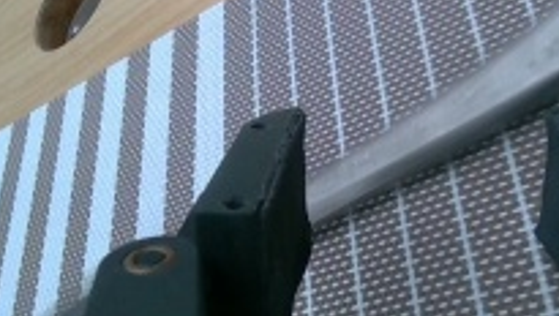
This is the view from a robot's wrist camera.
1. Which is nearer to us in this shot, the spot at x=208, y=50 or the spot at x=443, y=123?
the spot at x=443, y=123
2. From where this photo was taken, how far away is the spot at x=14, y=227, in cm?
around 23 centimetres
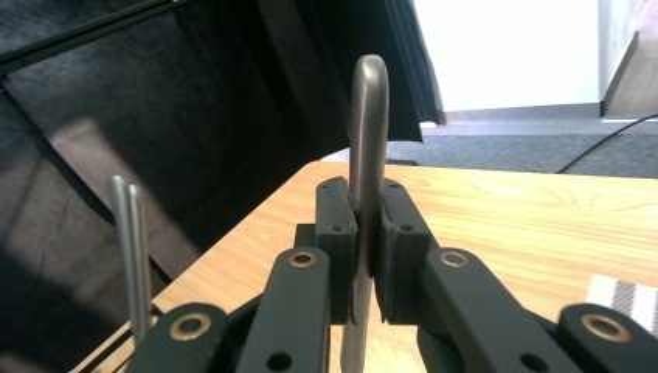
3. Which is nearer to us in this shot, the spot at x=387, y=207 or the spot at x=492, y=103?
the spot at x=387, y=207
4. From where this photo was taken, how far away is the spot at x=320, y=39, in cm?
around 142 centimetres
